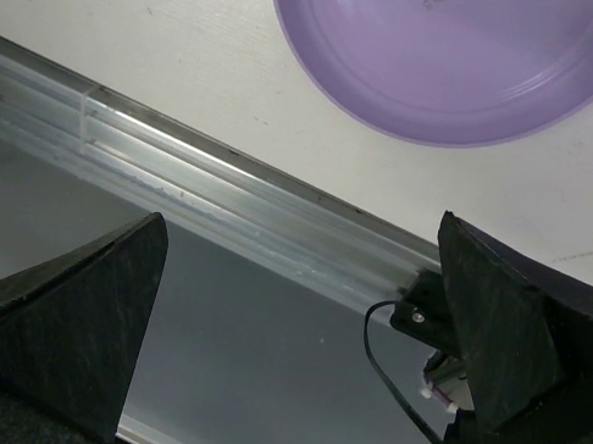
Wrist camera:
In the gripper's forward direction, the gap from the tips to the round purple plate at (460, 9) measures 15.9 cm.
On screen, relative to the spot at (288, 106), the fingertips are lower.
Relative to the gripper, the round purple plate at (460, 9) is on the right.
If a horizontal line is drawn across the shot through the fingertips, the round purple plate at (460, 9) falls above it.
